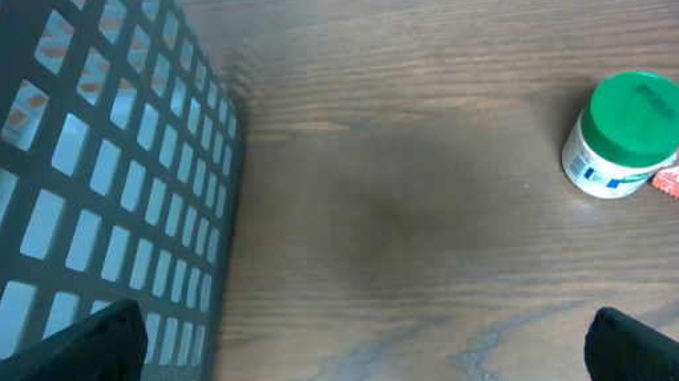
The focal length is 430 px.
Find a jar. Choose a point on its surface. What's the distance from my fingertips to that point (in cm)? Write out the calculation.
Where the fingertips would meet: at (370, 331), depth ≈ 9.5 cm
Jar: at (631, 130), depth ≈ 28.6 cm
Ahead = object depth - fingertip depth = 28.6 - 9.5 = 19.1 cm
Right of the fingertips ≈ 17.3 cm
Down from the fingertips ≈ -6.6 cm
Total distance = √(ahead² + right² + down²) = √(19.1² + 17.3² + (-6.6)²) = 26.6 cm
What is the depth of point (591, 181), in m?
0.335
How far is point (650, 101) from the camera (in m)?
0.292
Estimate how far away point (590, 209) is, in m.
0.353
